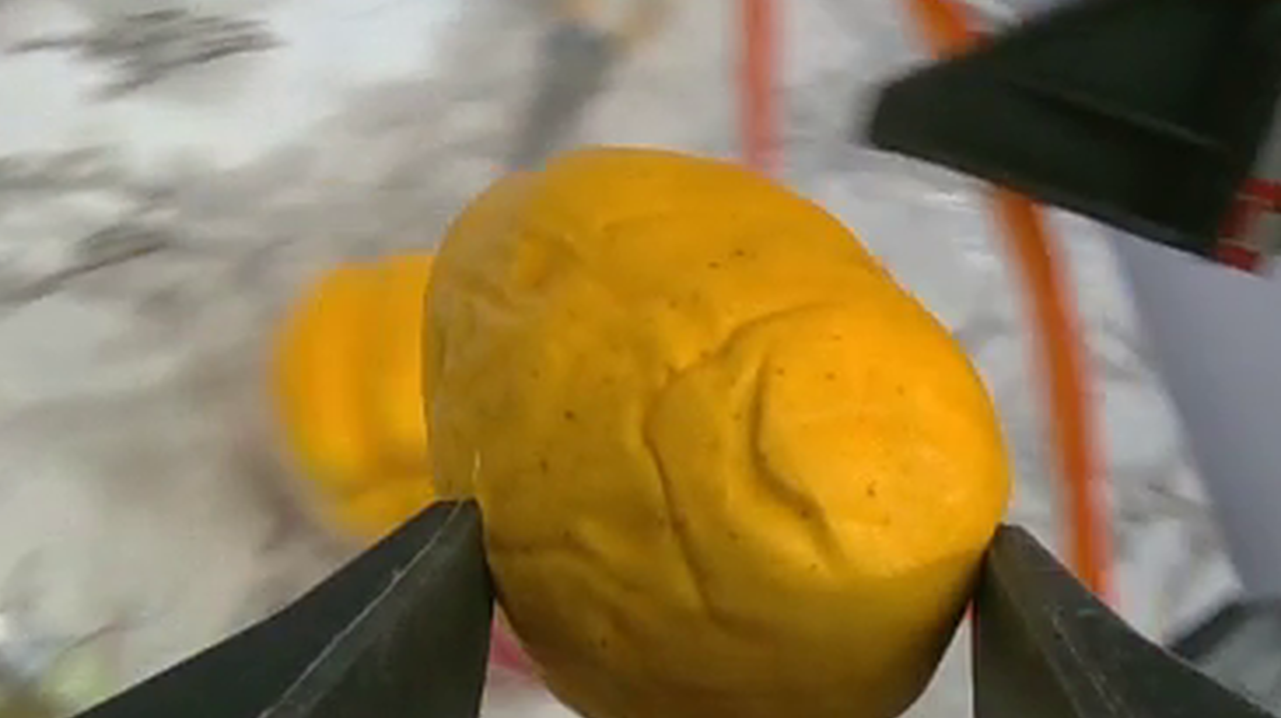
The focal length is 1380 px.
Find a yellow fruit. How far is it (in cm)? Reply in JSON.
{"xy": [736, 464], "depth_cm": 13.0}
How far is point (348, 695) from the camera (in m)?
0.097
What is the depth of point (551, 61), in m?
0.587
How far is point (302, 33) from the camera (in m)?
0.503
